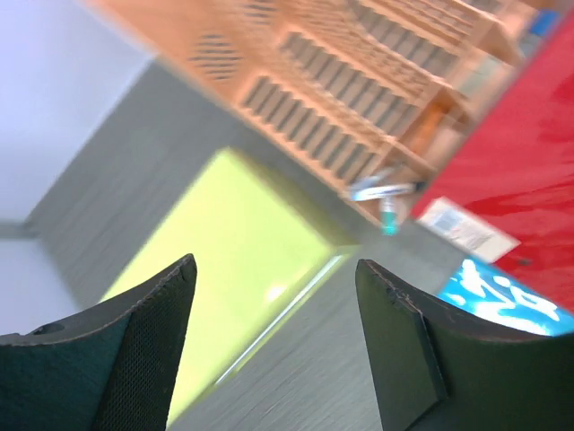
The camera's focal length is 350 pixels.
### Which is the more distant of the point at x=102, y=214 and the point at x=372, y=48? Use a full sentence.
Of the point at x=102, y=214 and the point at x=372, y=48, the more distant from the viewpoint is the point at x=102, y=214.

### Find how much deeper the point at x=117, y=266 is than the point at x=344, y=411 in this image. Use a full sentence.
Relative to the point at x=344, y=411, the point at x=117, y=266 is further back by 15.6 centimetres.

### Is the point at x=113, y=324 located more distant from the camera compared to the point at x=255, y=96? True or false?
False

### Looking at this photo, what's the depth of the point at x=122, y=308? Use a full sentence.
The distance from the camera to the point at x=122, y=308 is 8.7 centimetres.

### How far is the point at x=102, y=214 from the point at x=344, y=411? Use a full sentence.
The point at x=344, y=411 lies at a distance from the point at x=102, y=214 of about 53.2 centimetres.

